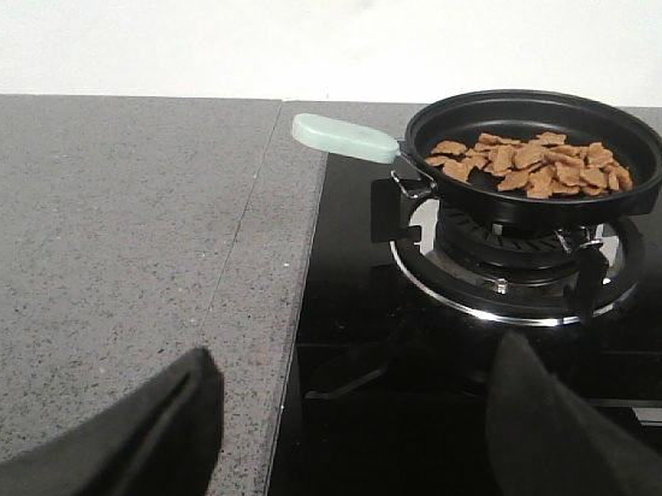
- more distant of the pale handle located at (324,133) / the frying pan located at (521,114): frying pan
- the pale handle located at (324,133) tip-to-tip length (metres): 0.06
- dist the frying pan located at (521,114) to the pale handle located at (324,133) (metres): 0.20
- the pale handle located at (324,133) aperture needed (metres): 0.02
